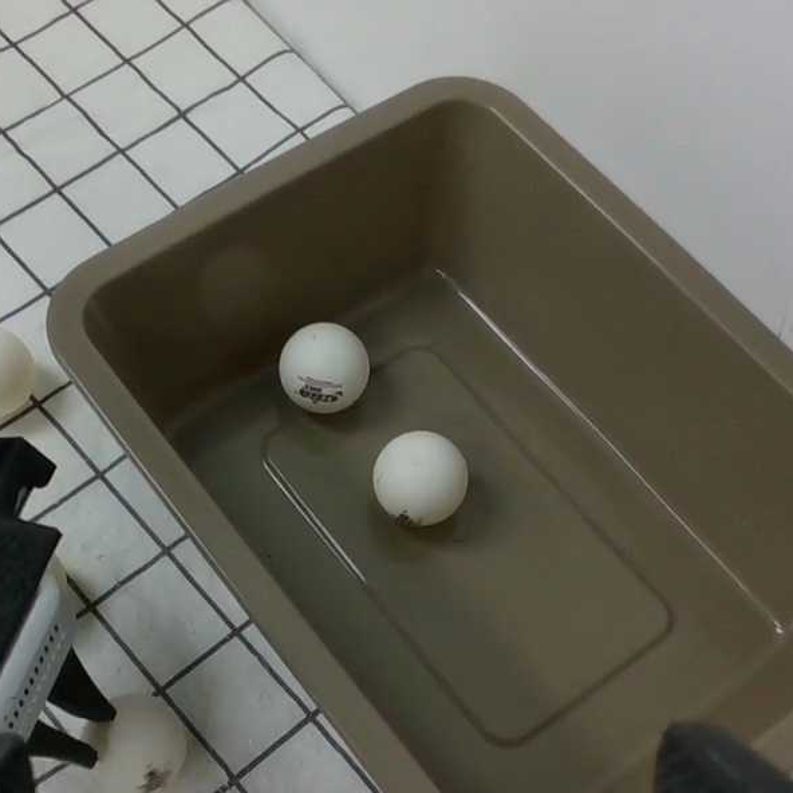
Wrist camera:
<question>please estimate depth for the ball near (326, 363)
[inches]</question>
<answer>20.8 in</answer>
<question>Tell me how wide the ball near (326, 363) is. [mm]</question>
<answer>40 mm</answer>
